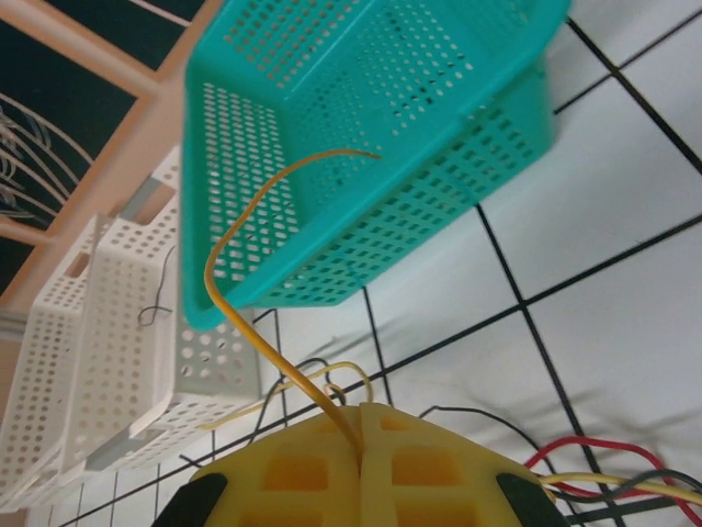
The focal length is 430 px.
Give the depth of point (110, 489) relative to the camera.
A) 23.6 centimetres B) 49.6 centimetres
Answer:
B
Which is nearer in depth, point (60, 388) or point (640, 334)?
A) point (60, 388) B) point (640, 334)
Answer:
B
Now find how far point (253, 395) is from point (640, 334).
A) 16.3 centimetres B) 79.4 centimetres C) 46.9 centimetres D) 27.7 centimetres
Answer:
D
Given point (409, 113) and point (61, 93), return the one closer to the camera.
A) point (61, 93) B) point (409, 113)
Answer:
B
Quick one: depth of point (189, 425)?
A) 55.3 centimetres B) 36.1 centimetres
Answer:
B
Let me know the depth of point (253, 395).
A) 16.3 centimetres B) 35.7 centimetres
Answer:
B
